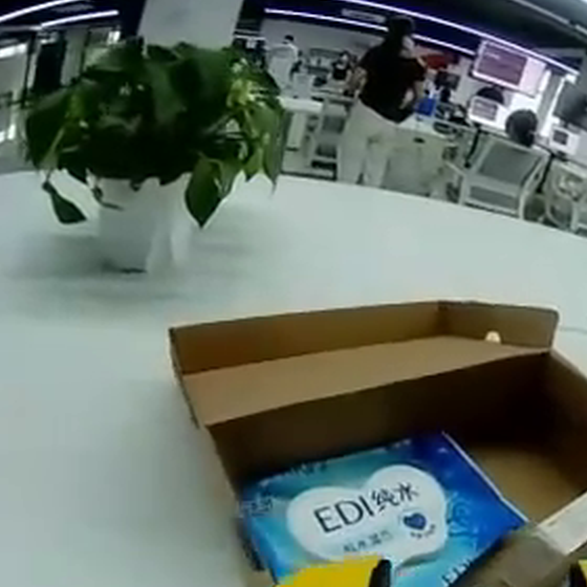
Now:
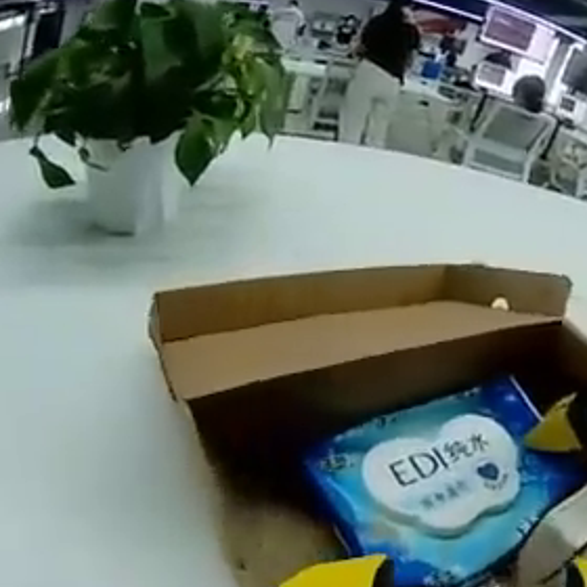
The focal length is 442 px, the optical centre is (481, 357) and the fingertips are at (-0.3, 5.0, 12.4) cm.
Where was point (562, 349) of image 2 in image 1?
[550, 378]
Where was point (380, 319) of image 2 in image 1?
[383, 353]
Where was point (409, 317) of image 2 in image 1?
[410, 350]
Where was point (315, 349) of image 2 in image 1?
[324, 379]
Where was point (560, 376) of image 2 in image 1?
[548, 403]
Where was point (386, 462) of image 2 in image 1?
[386, 485]
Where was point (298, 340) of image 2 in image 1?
[309, 372]
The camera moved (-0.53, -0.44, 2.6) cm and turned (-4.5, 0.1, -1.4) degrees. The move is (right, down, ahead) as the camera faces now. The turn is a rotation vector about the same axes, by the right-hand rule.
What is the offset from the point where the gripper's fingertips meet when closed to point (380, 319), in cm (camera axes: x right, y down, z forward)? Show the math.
In image 1: (383, 353)
Lens distortion: small
With the camera's turn undone = (383, 353) rotated by (4.5, -0.1, 1.4) degrees = (382, 316)
Shift in y = 316 − 319 = -3 px, too small to triangulate
Depth ≈ 35.2 cm
Right of the camera ≈ -8.2 cm
Down from the camera ≈ -3.1 cm
From the fingertips = (right, down, depth) − fingertips = (-8.2, -3.1, 35.2) − (-0.3, 5.0, 12.4) = (-7.9, -8.1, 22.8) cm
Is that point where the fingertips would close? no
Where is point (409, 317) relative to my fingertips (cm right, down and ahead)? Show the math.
In image 1: (410, 350)
Lens distortion: small
With the camera's turn undone = (410, 350) rotated by (4.5, -0.1, 1.4) degrees = (410, 313)
Shift in y = 313 − 317 = -4 px, too small to triangulate
Depth ≈ 36.1 cm
Right of the camera = (x − centre x) × depth ÷ focal length = (409 − 481) × 36.1 ÷ 442 = -5.9 cm
Down from the camera = (y − centre y) × depth ÷ focal length = (317 − 357) × 36.1 ÷ 442 = -3.3 cm
From the fingertips = (right, down, depth) − fingertips = (-5.9, -3.3, 36.1) − (-0.3, 5.0, 12.4) = (-5.6, -8.3, 23.7) cm
Is that point where the fingertips would close? no
